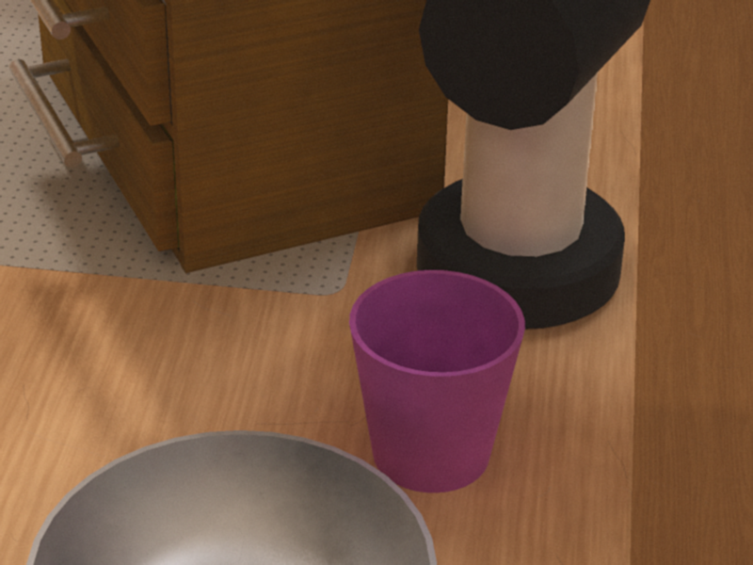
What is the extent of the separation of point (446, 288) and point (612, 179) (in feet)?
0.86

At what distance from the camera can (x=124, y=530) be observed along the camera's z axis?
0.86 meters

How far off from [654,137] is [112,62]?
1454mm

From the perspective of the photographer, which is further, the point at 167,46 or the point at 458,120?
the point at 458,120

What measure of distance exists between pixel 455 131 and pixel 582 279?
217 millimetres

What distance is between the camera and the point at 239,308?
1.04 metres

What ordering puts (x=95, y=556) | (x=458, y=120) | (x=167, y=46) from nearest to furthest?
(x=95, y=556) < (x=167, y=46) < (x=458, y=120)

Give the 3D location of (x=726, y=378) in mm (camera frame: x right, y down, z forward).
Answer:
(381, 104, 2009)

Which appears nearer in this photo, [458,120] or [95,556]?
[95,556]

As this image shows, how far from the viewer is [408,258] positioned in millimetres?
1079

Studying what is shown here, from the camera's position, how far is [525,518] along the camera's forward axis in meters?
0.90

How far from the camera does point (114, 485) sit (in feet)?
2.83

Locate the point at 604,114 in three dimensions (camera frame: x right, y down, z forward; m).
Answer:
(0.150, -0.111, 1.216)

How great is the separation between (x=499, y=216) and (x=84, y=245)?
0.25 m

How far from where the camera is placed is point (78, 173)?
1146 millimetres

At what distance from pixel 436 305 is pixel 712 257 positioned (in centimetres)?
131.8

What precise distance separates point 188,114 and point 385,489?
0.26 m

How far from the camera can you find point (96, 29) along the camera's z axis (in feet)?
3.52

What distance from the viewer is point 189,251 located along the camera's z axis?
1.05 meters

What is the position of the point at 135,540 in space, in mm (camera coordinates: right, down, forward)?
(-113, 121, 862)

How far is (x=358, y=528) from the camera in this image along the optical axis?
2.827ft

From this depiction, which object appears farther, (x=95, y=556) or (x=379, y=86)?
(x=379, y=86)

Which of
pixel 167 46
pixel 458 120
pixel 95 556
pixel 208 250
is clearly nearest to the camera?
pixel 95 556
